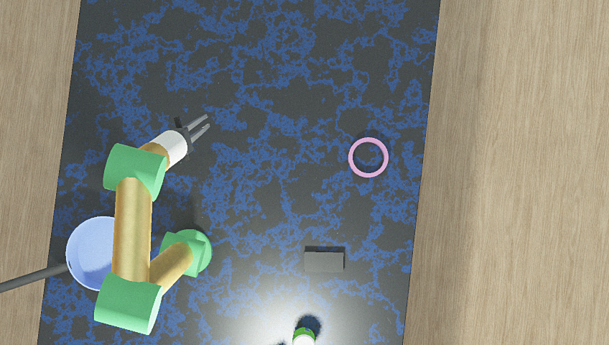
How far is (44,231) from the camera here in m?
2.808

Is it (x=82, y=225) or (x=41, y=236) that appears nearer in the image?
(x=82, y=225)

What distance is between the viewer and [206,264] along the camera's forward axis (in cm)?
214.5

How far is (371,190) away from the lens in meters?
2.188

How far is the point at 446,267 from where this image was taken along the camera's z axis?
2.808 m

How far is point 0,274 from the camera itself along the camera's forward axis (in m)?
2.802

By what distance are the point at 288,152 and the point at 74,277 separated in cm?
57.4

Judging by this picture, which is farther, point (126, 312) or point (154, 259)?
point (154, 259)

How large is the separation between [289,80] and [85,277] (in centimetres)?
66.9

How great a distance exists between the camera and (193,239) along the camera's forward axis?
2019mm

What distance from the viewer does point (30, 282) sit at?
2069mm

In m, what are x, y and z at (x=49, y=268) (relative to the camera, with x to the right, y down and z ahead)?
(-0.579, 0.217, 2.078)

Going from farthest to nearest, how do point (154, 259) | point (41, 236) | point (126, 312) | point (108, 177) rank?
point (41, 236) > point (154, 259) > point (108, 177) > point (126, 312)

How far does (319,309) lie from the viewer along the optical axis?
2.175 m

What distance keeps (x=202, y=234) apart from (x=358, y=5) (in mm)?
664

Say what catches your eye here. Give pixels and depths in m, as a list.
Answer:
- block [323,261]: 2.152 m

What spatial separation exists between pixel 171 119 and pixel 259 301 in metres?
0.481

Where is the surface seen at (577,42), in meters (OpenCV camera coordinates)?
(0.846, -0.404, 2.839)
